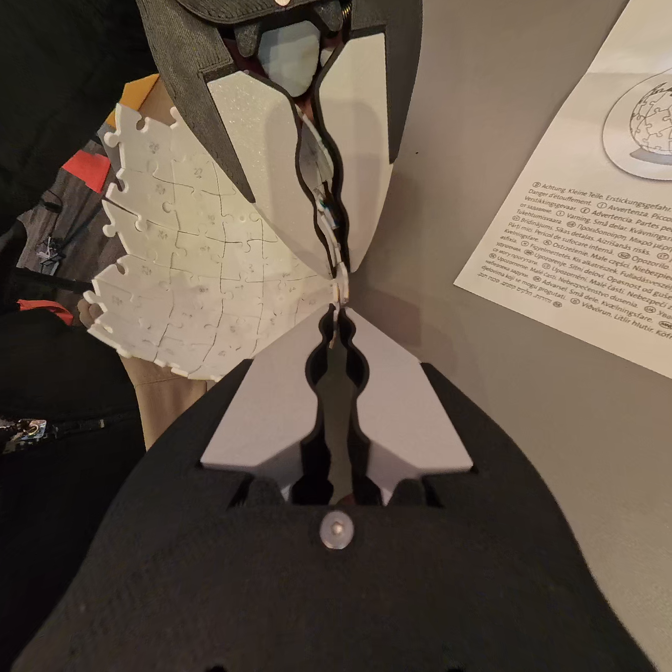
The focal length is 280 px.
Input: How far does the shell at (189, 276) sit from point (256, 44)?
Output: 11.6 cm.
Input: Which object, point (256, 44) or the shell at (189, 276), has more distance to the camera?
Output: The shell at (189, 276).
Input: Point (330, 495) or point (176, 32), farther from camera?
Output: Point (330, 495).
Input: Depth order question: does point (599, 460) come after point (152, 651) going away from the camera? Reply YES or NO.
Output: YES.
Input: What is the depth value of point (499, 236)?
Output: 13.3 cm.
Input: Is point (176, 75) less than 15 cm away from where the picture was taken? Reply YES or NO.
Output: YES.
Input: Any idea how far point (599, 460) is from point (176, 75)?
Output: 20.3 cm.
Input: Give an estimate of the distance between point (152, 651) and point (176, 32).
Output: 15.1 cm.
